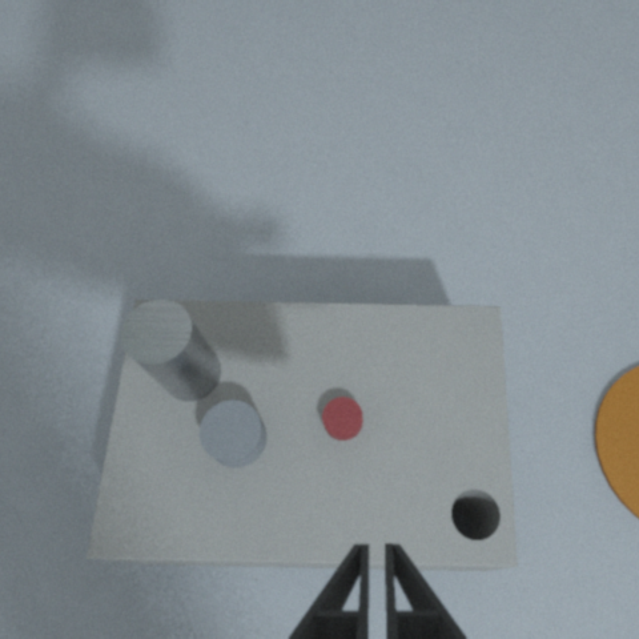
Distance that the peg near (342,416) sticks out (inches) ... 0.3 inches
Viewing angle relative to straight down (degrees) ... 24 degrees
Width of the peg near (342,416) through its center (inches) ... 0.7 inches
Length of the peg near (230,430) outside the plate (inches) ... 0.6 inches
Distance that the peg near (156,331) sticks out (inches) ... 1.9 inches
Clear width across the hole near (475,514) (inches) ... 0.8 inches
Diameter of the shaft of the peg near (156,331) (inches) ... 1.0 inches
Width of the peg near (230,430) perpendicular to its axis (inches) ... 0.9 inches
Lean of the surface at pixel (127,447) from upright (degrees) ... 90 degrees
